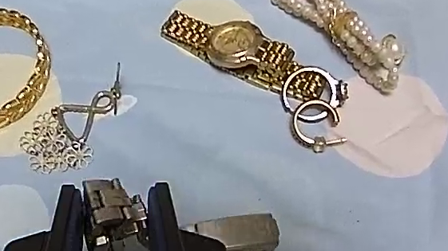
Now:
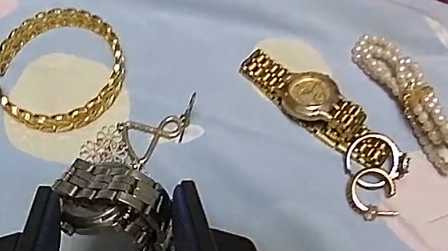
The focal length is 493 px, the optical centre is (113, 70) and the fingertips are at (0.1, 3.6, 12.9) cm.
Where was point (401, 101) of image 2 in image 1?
[327, 31]
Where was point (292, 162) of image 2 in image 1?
[228, 111]
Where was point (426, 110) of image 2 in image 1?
[353, 34]
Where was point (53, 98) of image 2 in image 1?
out of view
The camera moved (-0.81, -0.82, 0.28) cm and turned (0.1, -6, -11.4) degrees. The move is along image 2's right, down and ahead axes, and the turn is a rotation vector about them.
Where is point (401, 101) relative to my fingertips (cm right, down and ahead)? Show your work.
Same point in image 1: (327, 31)
Lens distortion: too large to triangulate
Depth by eye ≈ 16.4 cm
Right of the camera ≈ 11.0 cm
Down from the camera ≈ 1.2 cm
Offset = (right, down, depth) − fingertips = (11.0, 1.2, 16.4) − (0.1, 3.6, 12.9) = (10.9, -2.4, 3.5) cm
If I closed now, would that point be between the fingertips? no
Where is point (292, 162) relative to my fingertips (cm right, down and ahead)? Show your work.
Same point in image 1: (228, 111)
Lens distortion: too large to triangulate
Depth by eye ≈ 16.5 cm
Right of the camera ≈ 6.4 cm
Down from the camera ≈ 3.3 cm
Offset = (right, down, depth) − fingertips = (6.4, 3.3, 16.5) − (0.1, 3.6, 12.9) = (6.3, -0.3, 3.6) cm
If I closed now, would that point be between the fingertips? no
